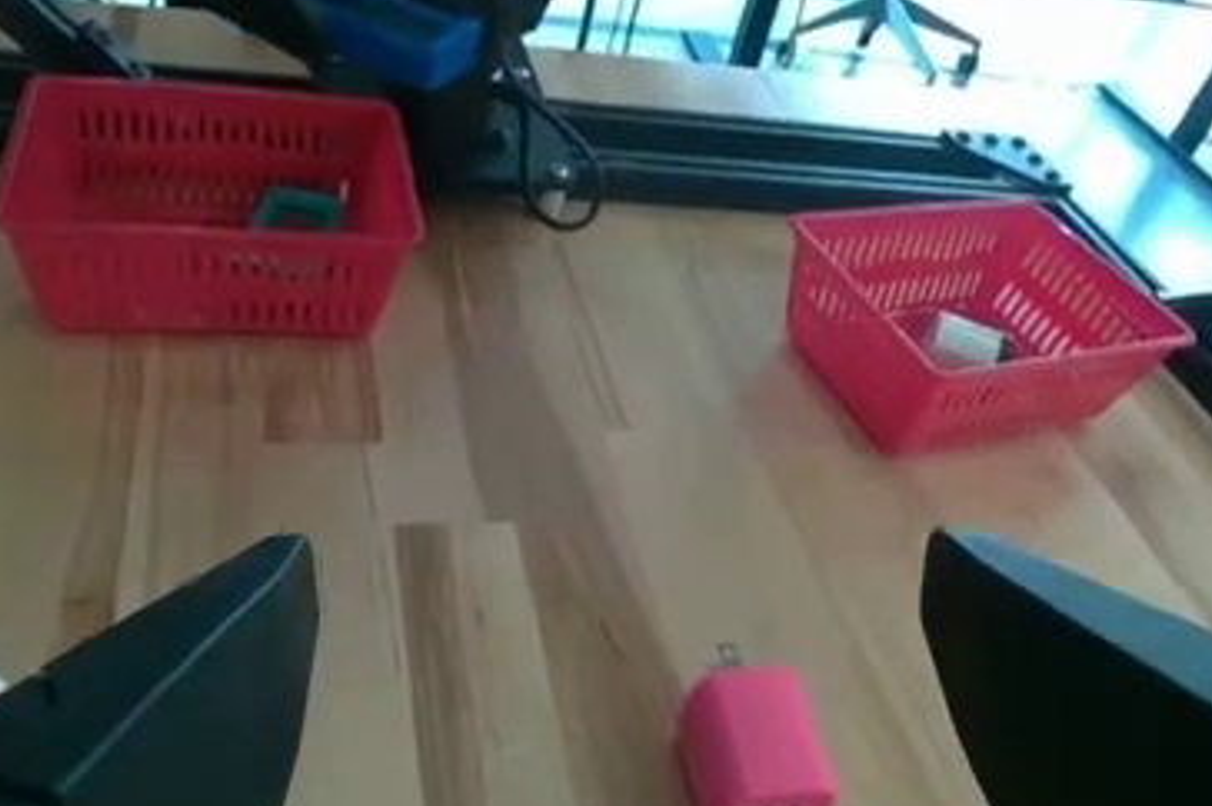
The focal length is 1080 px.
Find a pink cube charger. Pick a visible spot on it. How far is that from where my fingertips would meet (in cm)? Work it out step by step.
Where the fingertips would meet: at (646, 569), depth ≈ 10.9 cm
Pink cube charger: at (760, 774), depth ≈ 29.2 cm
Ahead = object depth - fingertip depth = 29.2 - 10.9 = 18.3 cm
Right of the fingertips ≈ 4.9 cm
Down from the fingertips ≈ 8.7 cm
Distance = √(ahead² + right² + down²) = √(18.3² + 4.9² + 8.7²) = 20.8 cm
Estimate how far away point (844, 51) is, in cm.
314.2
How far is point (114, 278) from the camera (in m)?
0.40
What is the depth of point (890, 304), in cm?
53.5
